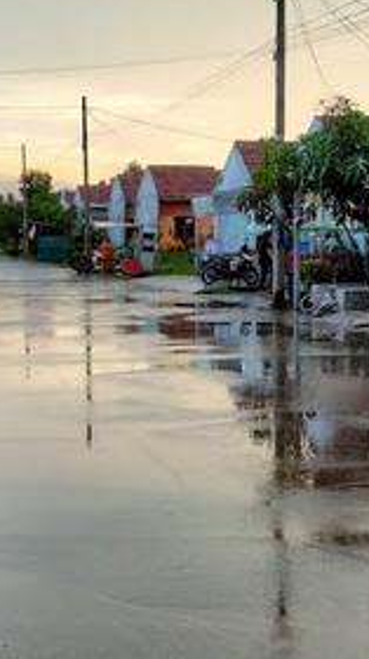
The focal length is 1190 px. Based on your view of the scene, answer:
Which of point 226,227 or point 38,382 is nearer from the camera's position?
point 38,382

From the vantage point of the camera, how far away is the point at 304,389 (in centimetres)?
1273

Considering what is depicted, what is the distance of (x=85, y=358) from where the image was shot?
1583cm

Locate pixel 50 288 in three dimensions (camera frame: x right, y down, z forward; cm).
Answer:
(-412, -127, 3676)

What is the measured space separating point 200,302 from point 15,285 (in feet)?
39.6

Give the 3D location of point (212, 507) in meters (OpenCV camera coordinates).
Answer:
(0.18, 1.09, 7.36)

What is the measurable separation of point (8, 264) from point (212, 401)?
56176mm

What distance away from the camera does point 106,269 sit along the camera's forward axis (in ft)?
168

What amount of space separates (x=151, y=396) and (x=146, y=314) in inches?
482

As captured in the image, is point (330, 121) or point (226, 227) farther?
point (226, 227)

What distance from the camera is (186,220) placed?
7216cm

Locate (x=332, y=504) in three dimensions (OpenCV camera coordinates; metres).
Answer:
(0.93, 1.09, 7.43)

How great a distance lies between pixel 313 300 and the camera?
24.9 meters

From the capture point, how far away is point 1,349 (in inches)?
676

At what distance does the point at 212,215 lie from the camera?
57.3 metres

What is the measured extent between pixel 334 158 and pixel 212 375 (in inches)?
337

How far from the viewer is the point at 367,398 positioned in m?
12.1

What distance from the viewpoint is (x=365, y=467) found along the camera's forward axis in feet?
28.3

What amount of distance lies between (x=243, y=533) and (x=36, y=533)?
1.17 meters

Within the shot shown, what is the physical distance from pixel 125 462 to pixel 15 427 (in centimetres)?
190

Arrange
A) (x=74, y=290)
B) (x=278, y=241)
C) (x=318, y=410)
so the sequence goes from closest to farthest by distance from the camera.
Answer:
1. (x=318, y=410)
2. (x=278, y=241)
3. (x=74, y=290)

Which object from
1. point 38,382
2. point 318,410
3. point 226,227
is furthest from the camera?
point 226,227

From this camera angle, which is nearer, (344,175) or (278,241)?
(344,175)
